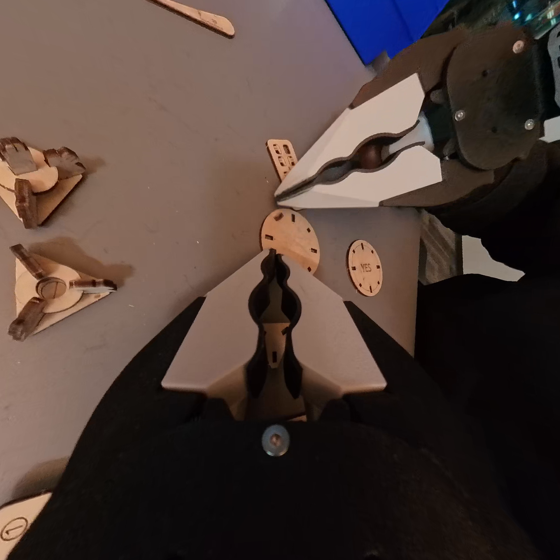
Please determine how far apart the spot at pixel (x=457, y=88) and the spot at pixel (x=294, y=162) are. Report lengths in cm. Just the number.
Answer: 10
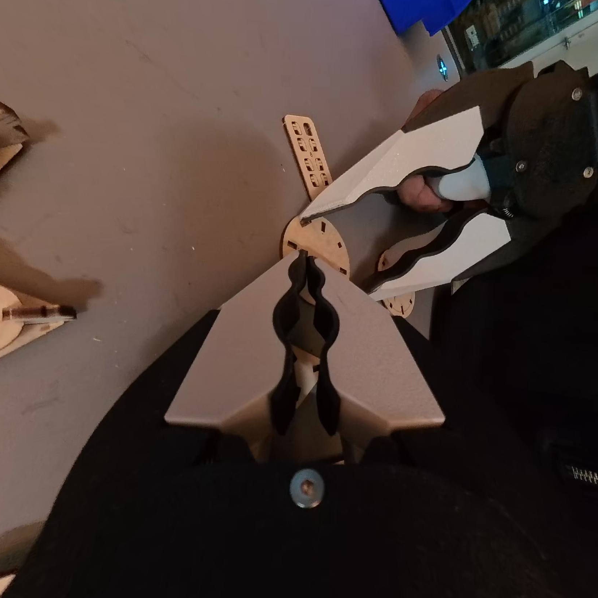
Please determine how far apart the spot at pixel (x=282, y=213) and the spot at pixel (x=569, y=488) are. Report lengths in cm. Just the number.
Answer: 23
